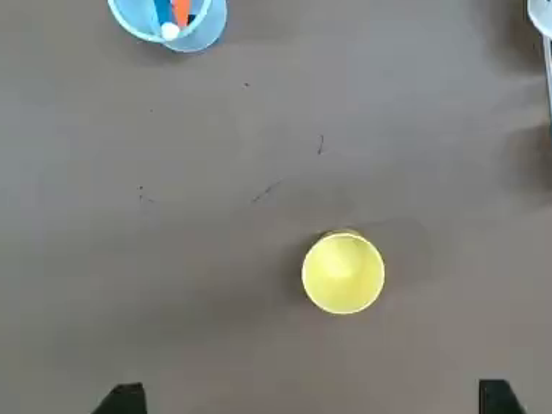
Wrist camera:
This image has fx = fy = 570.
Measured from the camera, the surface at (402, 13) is 552mm away.
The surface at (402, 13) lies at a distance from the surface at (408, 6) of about 9mm.
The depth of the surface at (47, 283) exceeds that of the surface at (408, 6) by 88mm.
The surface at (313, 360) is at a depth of 617mm.
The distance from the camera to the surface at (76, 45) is 596mm.
